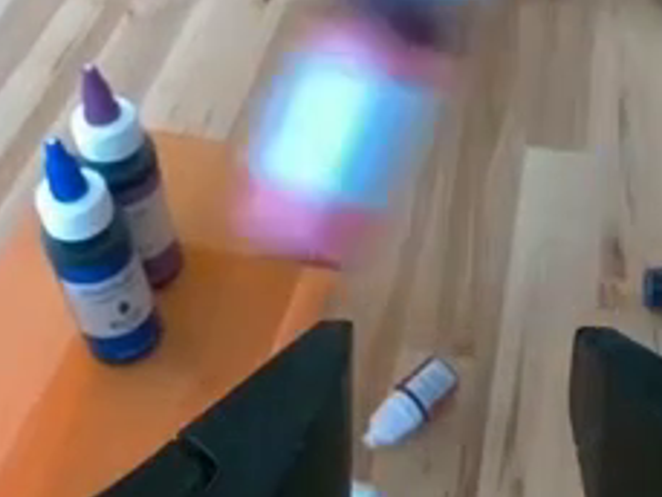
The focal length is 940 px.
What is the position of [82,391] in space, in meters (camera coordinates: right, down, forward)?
(-0.110, 0.064, 0.429)

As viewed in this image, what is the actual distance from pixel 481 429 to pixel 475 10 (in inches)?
12.32

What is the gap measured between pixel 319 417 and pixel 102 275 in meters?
0.323

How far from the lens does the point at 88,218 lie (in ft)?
1.221

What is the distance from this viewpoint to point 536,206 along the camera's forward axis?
489 mm

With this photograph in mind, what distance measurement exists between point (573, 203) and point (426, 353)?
0.126 m

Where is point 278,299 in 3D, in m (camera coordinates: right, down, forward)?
(-0.024, 0.024, 0.457)

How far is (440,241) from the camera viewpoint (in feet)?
1.567

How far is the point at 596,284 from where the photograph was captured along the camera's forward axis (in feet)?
1.486

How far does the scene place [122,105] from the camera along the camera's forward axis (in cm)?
40.7

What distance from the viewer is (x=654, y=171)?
19.74 inches

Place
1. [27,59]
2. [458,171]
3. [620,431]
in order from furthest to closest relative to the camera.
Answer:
[27,59]
[458,171]
[620,431]

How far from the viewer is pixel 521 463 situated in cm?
39.2

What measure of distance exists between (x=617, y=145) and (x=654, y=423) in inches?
18.20

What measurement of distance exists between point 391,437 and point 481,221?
14.2 centimetres

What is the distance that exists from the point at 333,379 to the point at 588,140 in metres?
0.463

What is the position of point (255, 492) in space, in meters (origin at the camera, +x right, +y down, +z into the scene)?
(-0.005, 0.017, 0.067)

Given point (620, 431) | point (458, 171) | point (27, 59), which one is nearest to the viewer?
point (620, 431)

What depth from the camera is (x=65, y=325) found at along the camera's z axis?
0.442 metres

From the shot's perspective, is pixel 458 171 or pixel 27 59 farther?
pixel 27 59

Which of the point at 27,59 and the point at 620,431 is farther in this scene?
the point at 27,59

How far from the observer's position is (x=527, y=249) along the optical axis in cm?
47.0
